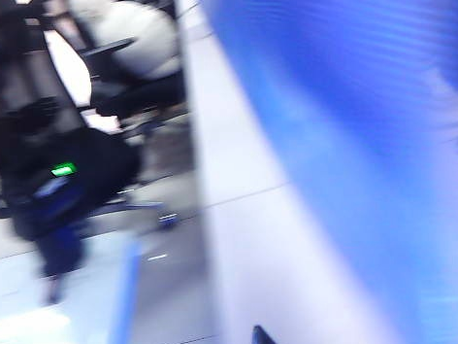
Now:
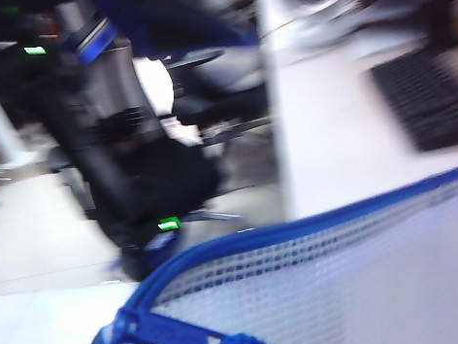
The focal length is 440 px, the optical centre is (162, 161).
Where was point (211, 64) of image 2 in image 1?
[127, 51]
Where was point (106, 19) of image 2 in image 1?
moved
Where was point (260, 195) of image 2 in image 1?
[182, 182]
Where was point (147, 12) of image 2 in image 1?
moved
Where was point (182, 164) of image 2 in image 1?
[101, 152]
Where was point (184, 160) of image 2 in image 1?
[103, 148]
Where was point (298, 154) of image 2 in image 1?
[208, 111]
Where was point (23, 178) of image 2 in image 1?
out of view
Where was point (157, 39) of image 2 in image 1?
moved
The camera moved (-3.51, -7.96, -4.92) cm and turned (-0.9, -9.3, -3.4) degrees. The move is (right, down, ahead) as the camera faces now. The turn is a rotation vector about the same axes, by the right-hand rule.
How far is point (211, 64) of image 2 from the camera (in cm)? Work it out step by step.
In image 1: (127, 51)
Lens distortion: small
With the camera's turn undone = (127, 51) rotated by (0.9, 9.3, 3.4) degrees = (205, 44)
Parallax in y = 44 - 64 = -20 px
Pixels from centre = 44 - 161 = -117 px
Depth = (focal length * move down - pixels from centre * move ahead) / parallax = (440 * (-7.96) - (-117) * (-4.92)) / (-20) = (-3502.4 - 575.64) / (-20) = -4078.04 / (-20) = 203.9 cm
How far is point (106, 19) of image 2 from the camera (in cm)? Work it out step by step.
In image 1: it moved, so can't triangulate
Depth by eye ~ 23.1 cm
